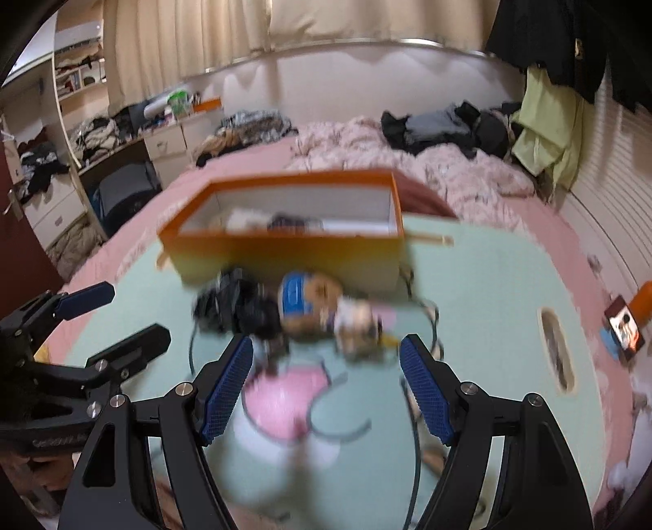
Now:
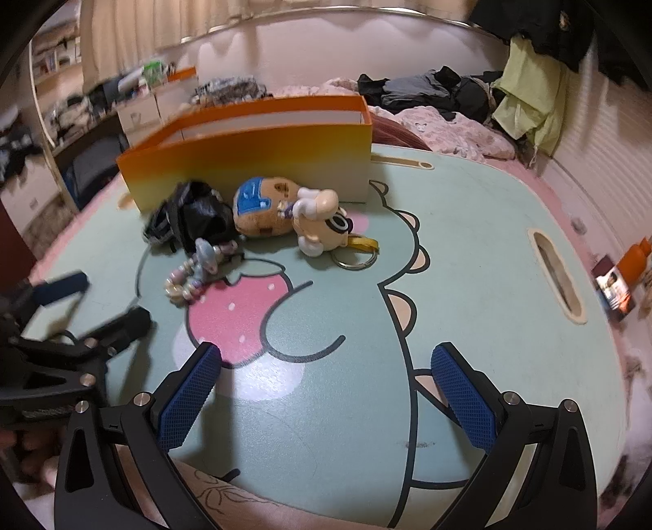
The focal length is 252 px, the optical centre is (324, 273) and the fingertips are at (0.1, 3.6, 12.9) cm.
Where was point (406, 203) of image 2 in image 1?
[429, 289]
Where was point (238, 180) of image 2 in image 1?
[280, 269]
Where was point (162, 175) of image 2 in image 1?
[207, 257]
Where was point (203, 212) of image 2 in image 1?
[256, 317]
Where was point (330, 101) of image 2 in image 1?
[361, 179]
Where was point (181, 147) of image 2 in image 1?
[227, 239]
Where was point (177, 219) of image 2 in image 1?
[231, 319]
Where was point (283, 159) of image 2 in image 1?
[322, 256]
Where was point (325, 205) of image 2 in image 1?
[361, 323]
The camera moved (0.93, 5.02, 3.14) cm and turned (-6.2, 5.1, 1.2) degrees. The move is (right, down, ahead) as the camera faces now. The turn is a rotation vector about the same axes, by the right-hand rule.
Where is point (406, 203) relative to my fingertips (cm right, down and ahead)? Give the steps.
Same point in image 1: (429, 289)
Lens distortion: too large to triangulate
Estimated depth ≈ 19.6 cm
Right of the camera ≈ 6.9 cm
Down from the camera ≈ -5.8 cm
Offset = (right, down, depth) - fingertips = (6.9, -5.8, 19.6) - (0.1, 3.6, 12.9) = (6.8, -9.4, 6.7) cm
If I closed now, would that point be between the fingertips? no
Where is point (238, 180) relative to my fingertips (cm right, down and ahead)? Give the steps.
Same point in image 1: (280, 269)
Lens distortion: too large to triangulate
Estimated depth ≈ 18.3 cm
Right of the camera ≈ -6.8 cm
Down from the camera ≈ -7.4 cm
Offset = (right, down, depth) - fingertips = (-6.8, -7.4, 18.3) - (0.1, 3.6, 12.9) = (-6.9, -11.0, 5.4) cm
If I closed now, would that point be between the fingertips? no
